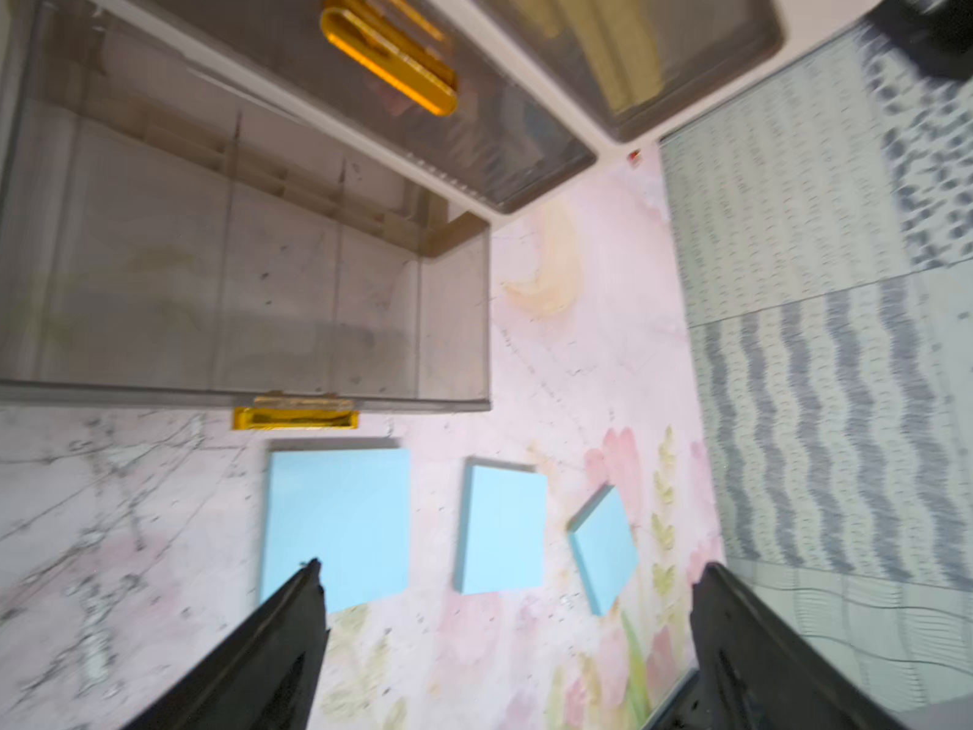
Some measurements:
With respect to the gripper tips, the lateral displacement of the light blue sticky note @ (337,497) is 0.094 m to the left.
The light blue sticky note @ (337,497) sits 0.224 m from the camera.
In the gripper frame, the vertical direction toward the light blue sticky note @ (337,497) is down.
